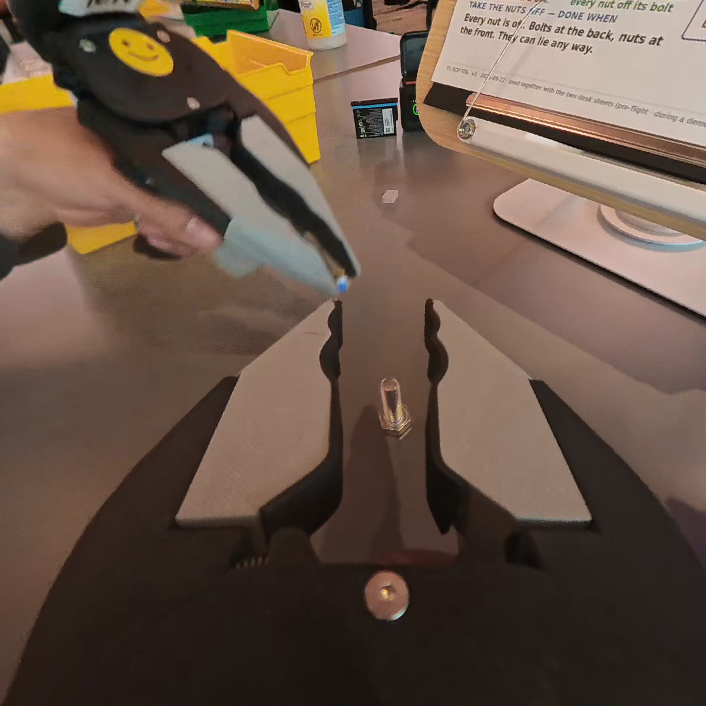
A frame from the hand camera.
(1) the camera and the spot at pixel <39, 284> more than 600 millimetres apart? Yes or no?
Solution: No
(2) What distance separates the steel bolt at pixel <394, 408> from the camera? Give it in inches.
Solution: About 7.6 inches
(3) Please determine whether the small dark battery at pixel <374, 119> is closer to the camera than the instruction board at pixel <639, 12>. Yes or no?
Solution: No
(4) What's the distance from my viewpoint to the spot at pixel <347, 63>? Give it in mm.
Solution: About 675 millimetres
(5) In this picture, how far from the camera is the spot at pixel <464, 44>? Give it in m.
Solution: About 0.235 metres
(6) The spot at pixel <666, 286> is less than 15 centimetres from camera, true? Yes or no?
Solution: No
